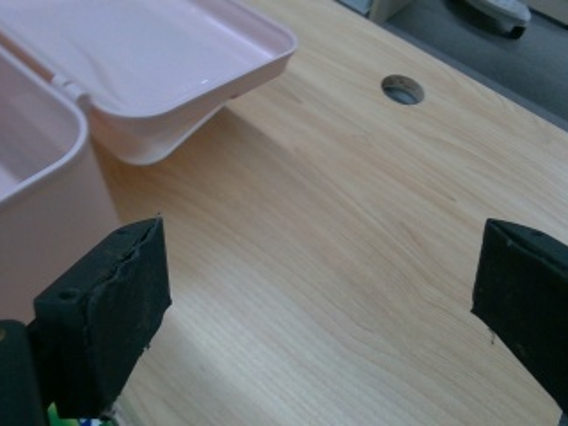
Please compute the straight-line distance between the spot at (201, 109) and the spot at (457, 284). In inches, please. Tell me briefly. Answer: From the spot at (201, 109) to the spot at (457, 284) it is 9 in.
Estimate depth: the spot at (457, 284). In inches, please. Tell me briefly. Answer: The spot at (457, 284) lies at roughly 12 in from the camera.
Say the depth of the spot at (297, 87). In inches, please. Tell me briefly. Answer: Measured from the camera, the spot at (297, 87) is 16 in away.
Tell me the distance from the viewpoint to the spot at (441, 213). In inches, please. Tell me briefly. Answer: The spot at (441, 213) has a depth from the camera of 14 in.
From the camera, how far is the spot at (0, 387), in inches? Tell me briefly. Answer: The spot at (0, 387) appears at a camera distance of 2 in.
